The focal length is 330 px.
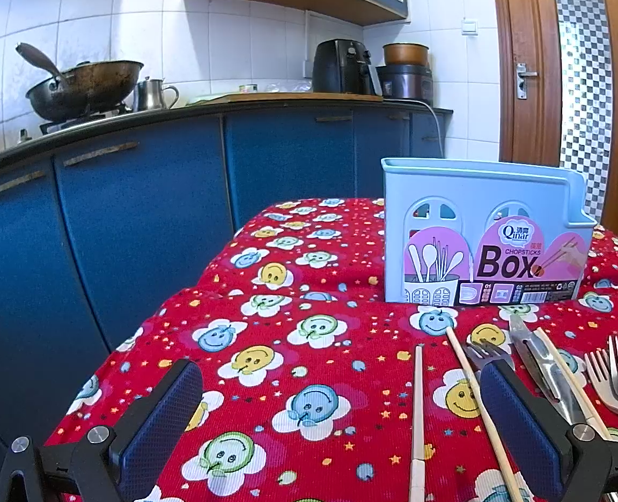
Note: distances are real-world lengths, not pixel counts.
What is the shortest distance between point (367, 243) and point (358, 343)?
0.585 ft

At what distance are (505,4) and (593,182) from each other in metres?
0.944

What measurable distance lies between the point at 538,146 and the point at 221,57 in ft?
4.667

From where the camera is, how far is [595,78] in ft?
2.898

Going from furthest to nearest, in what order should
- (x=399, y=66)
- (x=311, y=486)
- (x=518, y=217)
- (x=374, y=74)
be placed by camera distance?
(x=399, y=66), (x=374, y=74), (x=518, y=217), (x=311, y=486)

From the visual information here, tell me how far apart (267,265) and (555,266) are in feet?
0.888

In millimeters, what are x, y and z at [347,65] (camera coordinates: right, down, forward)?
(137, -742, 1171)

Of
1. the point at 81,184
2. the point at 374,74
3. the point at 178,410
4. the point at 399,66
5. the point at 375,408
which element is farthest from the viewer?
the point at 399,66

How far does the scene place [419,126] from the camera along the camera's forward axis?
1.292 m

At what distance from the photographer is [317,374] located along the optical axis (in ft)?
0.623

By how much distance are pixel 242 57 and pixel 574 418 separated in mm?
1439

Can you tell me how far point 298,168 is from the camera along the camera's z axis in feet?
2.881

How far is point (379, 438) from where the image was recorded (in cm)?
14.0

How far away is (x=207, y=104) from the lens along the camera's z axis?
2.079ft

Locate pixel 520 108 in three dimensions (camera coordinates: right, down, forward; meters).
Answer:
(0.948, -0.678, 1.199)

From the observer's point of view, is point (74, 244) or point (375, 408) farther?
point (74, 244)

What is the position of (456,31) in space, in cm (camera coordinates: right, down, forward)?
(69.5, -111.3, 126.5)

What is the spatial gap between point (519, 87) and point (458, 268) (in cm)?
147.5

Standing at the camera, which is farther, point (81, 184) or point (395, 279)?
point (81, 184)

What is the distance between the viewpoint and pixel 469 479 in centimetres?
10.8

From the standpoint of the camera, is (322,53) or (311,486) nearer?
(311,486)

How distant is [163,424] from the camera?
0.261 ft

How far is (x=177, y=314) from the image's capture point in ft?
0.841
